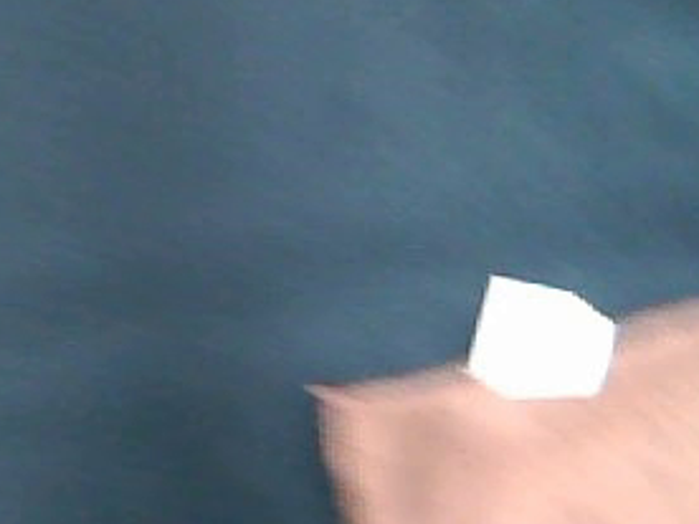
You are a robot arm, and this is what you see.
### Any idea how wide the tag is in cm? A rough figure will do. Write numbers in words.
five centimetres

